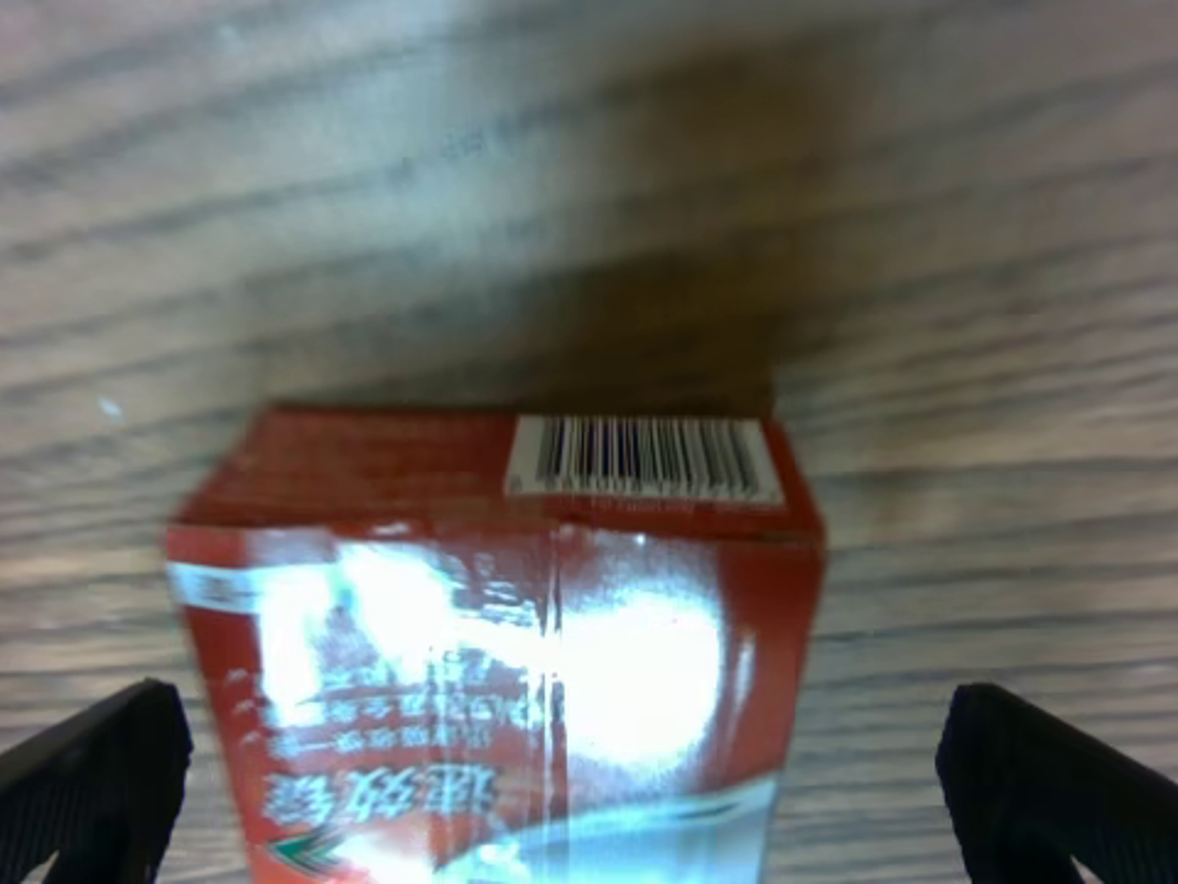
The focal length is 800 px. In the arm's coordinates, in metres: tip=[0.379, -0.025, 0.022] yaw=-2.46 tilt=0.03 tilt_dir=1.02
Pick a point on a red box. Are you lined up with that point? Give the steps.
Red box: pixel (496, 593)
Going straight down, the gripper lands at: (550, 731)
Error right in the image ≈ -0.005 m
Error up in the image ≈ 0.022 m
Image right, in the arm's axes = (cos(yaw), sin(yaw)) = (cos(-2.46), sin(-2.46)) = (-0.777, -0.630)
Image up, in the arm's axes = (-sin(yaw), cos(yaw)) = (0.630, -0.777)
Move = error right × image right + error up × image up = -0.005 × (-0.777, -0.630) + 0.022 × (0.630, -0.777) = (0.018, -0.014) m
Goal = tip + move = (0.379, -0.025) + (0.018, -0.014) = (0.397, -0.039) m
Length of the move = √(0.018² + (-0.014)²) = 0.023 m
Lined up (within 0.02 m)? 0.023 ≥ 0.02, so no
